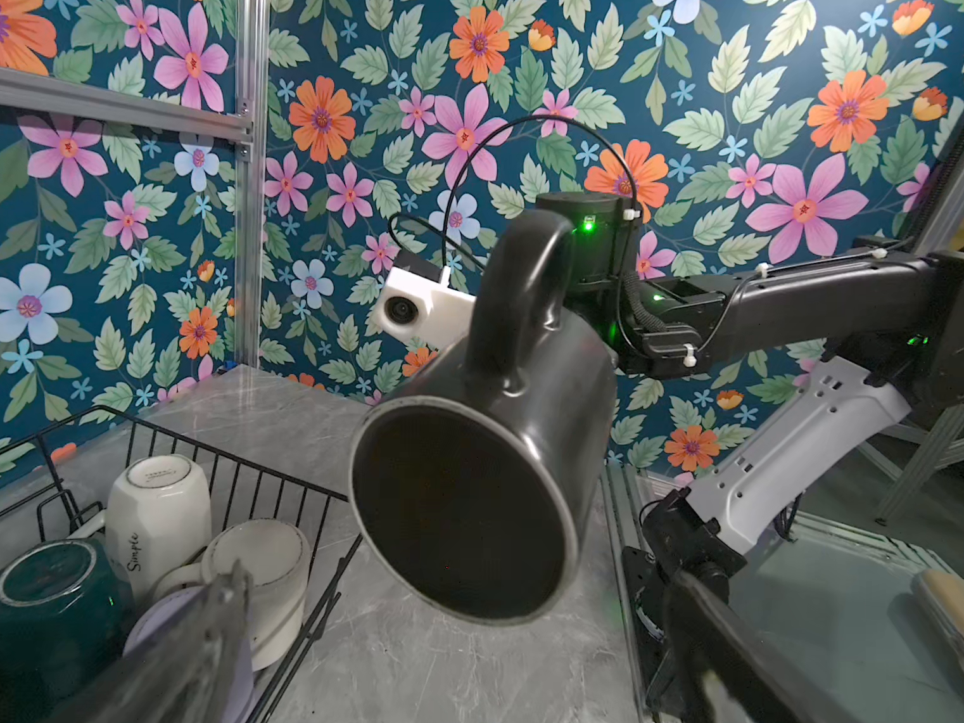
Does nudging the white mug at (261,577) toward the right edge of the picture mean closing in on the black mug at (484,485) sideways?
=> Yes.
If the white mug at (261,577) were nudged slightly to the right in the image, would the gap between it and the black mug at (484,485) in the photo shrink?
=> Yes.
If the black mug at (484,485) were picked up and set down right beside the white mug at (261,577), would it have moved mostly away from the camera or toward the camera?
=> Away from the camera.
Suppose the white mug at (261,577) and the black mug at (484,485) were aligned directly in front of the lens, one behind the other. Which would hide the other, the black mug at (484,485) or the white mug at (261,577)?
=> The black mug.
